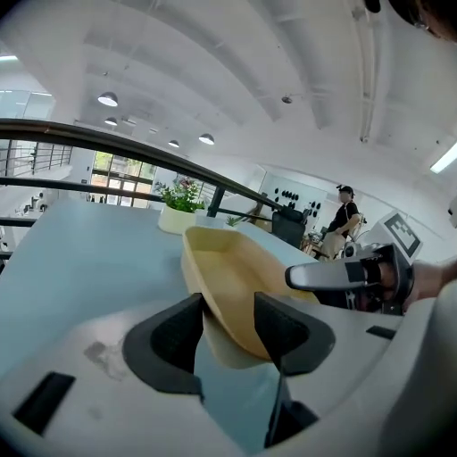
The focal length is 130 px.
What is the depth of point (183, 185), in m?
0.409
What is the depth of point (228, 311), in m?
0.122
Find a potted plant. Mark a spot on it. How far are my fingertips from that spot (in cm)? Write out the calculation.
Where the fingertips would meet: pixel (234, 289), depth ≈ 11.0 cm
Potted plant: pixel (180, 197), depth ≈ 40.0 cm
Forward = object depth − fingertip depth = 40.0 − 11.0 = 29.0 cm
Right of the fingertips ≈ -14.5 cm
Down from the fingertips ≈ -14.5 cm
Total distance = √(forward² + right² + down²) = √(29.0² + (-14.5)² + (-14.5)²) = 35.5 cm
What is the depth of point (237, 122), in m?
4.025
